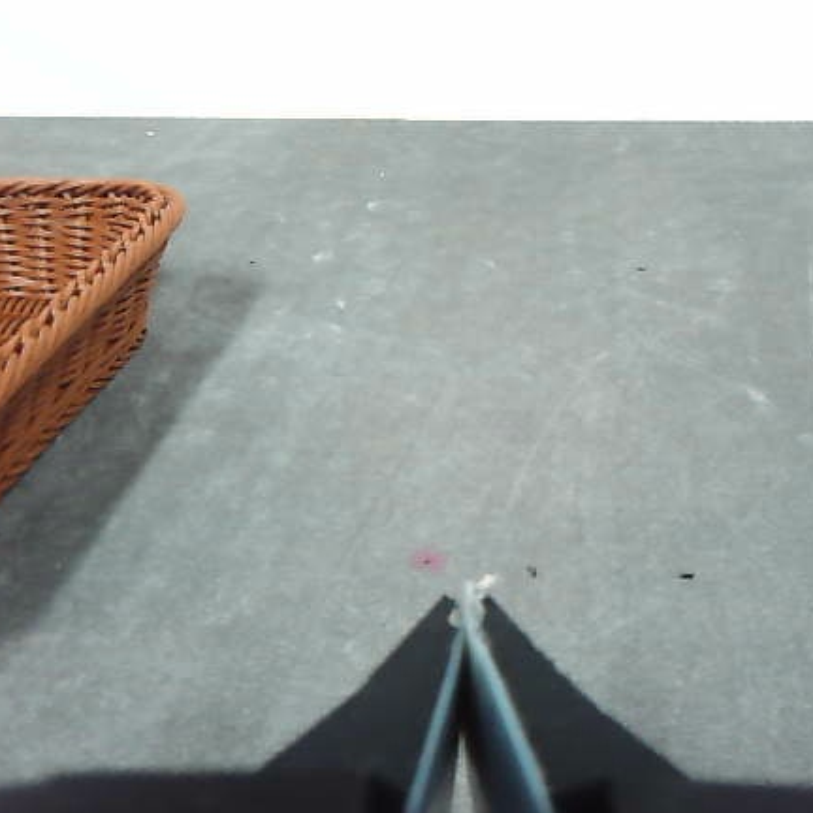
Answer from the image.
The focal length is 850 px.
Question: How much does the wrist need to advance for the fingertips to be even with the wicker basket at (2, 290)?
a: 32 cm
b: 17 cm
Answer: a

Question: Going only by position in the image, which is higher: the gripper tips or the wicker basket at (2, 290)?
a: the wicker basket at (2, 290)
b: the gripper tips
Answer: a

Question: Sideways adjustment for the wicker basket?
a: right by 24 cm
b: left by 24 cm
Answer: b

